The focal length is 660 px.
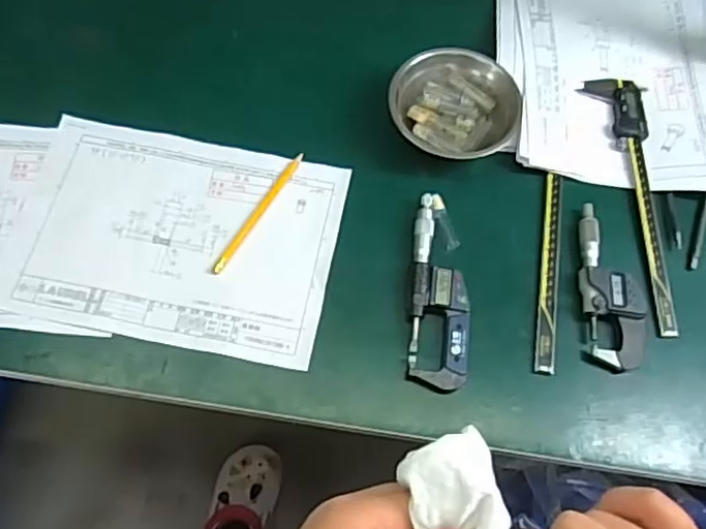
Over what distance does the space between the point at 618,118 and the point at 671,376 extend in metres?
0.263

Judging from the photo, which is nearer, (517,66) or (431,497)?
(431,497)

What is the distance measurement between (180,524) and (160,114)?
0.746 meters

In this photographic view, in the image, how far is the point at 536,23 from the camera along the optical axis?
27.96 inches

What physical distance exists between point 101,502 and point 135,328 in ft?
2.318

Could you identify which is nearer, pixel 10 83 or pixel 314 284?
pixel 314 284

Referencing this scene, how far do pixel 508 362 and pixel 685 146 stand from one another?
292 millimetres

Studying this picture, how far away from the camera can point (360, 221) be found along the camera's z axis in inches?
24.91

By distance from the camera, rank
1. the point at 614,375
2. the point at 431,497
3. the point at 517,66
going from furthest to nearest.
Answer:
the point at 517,66 > the point at 614,375 > the point at 431,497

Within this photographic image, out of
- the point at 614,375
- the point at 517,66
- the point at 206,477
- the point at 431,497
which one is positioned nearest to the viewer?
the point at 431,497

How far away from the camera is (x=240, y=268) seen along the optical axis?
24.06 inches

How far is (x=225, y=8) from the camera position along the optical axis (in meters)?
0.761

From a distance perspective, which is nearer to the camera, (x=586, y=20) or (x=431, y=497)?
(x=431, y=497)

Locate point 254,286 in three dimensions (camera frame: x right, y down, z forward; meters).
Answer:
(-0.090, 0.020, 0.605)

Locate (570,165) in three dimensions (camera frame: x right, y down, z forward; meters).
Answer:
(0.214, -0.097, 0.655)

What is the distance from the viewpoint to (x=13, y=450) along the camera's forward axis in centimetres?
113.4

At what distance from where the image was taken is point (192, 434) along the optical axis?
115.4 centimetres

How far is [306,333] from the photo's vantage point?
590 mm

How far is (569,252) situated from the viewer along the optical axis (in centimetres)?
62.5

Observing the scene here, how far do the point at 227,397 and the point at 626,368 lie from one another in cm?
34.7

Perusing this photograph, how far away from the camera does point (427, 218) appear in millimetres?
616

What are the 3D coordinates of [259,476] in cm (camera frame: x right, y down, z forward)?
(-16.0, 36.6, 114.3)

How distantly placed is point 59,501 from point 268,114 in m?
0.802
